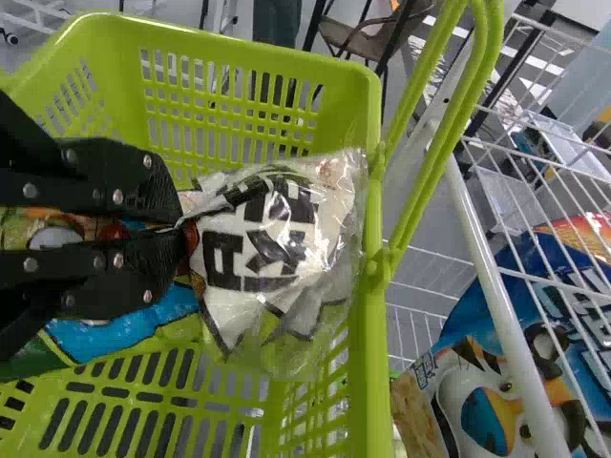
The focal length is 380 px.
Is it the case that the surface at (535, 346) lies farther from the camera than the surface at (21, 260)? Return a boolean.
true
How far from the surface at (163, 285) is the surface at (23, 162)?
about 7.1 cm
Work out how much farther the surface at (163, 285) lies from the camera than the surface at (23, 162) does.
about 5.5 cm
